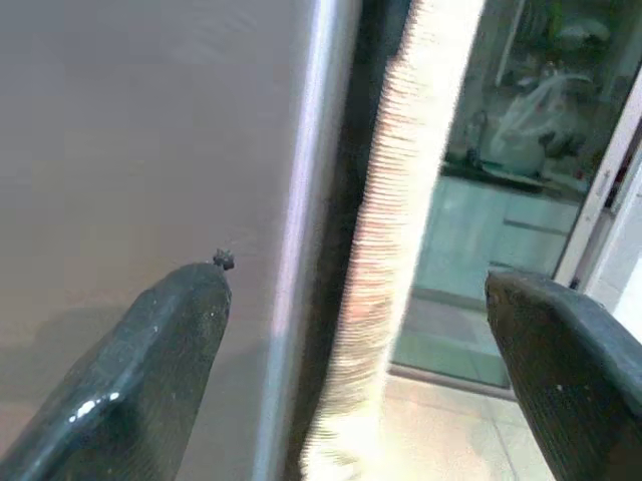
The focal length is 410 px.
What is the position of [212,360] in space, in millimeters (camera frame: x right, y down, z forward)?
(-25, 26, 91)

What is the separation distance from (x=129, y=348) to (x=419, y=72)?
0.10m

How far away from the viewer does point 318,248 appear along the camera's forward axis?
13.9 centimetres

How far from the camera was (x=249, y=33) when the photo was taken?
11.4 centimetres

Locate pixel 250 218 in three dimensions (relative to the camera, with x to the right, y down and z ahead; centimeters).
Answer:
(-2.4, -0.8, 13.6)

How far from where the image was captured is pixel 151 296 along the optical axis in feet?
0.25

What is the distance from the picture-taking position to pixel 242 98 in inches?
4.80

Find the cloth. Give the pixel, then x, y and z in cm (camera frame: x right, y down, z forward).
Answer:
[401,200], at (2.6, -1.4, 13.5)

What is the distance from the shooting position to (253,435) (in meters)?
0.17

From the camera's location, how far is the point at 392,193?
0.433 ft

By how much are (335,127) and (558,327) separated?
82 millimetres

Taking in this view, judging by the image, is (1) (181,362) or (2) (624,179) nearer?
(1) (181,362)

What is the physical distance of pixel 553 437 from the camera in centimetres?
7.3

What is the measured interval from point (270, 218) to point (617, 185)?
52.36 inches

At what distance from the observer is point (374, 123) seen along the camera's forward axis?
122 millimetres

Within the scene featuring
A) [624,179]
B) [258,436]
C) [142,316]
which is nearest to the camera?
[142,316]

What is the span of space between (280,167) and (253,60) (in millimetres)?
32
